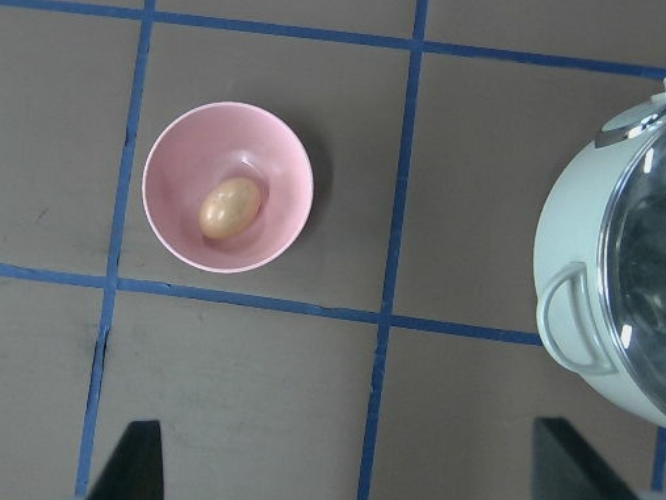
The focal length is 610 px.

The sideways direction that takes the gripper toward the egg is left.
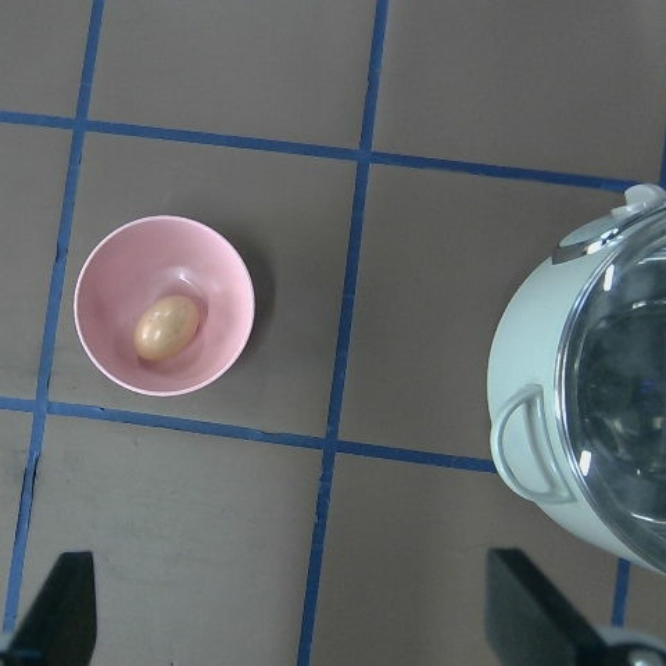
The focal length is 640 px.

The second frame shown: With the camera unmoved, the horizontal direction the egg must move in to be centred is right.
